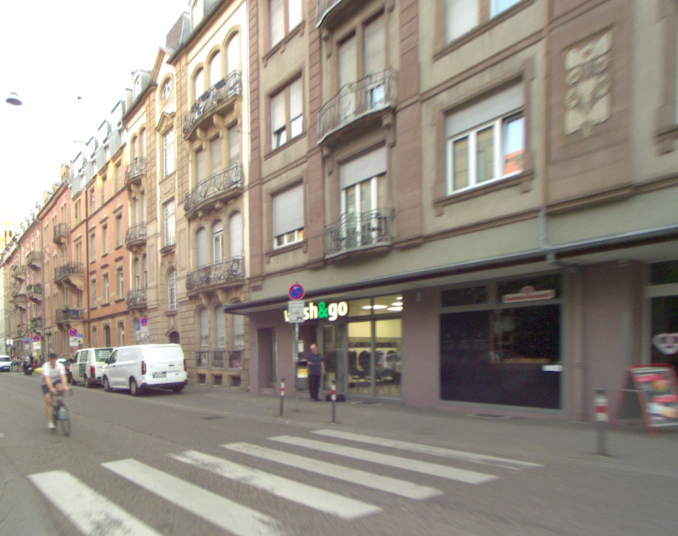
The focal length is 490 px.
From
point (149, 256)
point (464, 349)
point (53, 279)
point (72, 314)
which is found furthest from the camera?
point (53, 279)

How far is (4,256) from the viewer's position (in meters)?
66.9

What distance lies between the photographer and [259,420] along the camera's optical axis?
37.0 feet

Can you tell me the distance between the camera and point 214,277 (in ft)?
67.8

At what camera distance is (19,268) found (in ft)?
175

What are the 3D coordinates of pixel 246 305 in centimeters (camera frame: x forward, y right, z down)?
(1869, -361, 138)

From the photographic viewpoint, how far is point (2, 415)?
12495 mm

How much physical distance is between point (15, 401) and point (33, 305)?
136 ft

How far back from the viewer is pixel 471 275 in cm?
1076

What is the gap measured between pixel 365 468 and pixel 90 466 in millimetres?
4202

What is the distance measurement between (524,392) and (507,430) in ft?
3.80

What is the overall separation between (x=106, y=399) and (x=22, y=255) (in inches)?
1967

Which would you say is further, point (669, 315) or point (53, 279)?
point (53, 279)

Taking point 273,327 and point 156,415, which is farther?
point 273,327

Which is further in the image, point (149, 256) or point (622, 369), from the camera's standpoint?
point (149, 256)

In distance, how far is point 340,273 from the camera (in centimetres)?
1518

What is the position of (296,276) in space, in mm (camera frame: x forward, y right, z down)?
(16660, -1523, 293)

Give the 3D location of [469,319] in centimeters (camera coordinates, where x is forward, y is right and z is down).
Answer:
(1182, 280, 122)

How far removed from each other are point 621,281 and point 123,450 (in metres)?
9.26

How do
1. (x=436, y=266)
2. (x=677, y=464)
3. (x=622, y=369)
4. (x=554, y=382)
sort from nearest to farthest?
(x=677, y=464), (x=622, y=369), (x=554, y=382), (x=436, y=266)

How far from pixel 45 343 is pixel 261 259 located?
38.4 m

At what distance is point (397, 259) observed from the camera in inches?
539

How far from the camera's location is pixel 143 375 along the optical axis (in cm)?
1661
